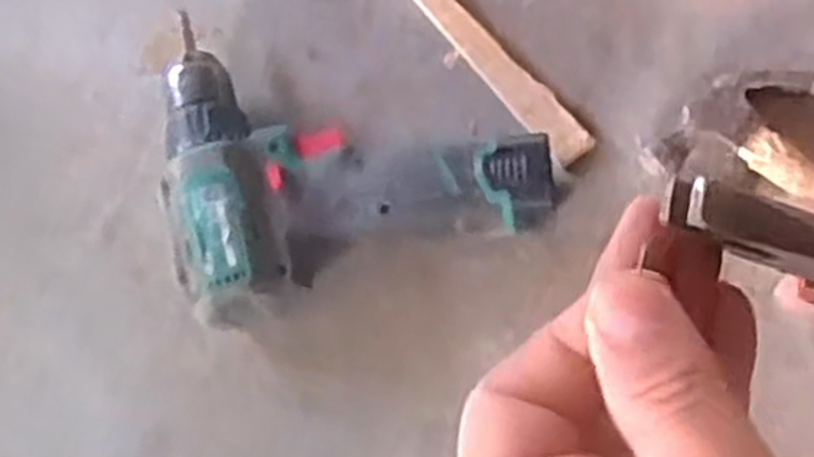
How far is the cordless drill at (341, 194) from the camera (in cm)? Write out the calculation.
Endpoints: (159, 189), (564, 189)
Actual span ≈ 22.3 cm
Apparent span = 564 - 159 = 405 px
Focal length ≈ 1030 px
Depth = focal length * actual span / apparent span = 1030 * 22.3 / 405 = 56.7 cm
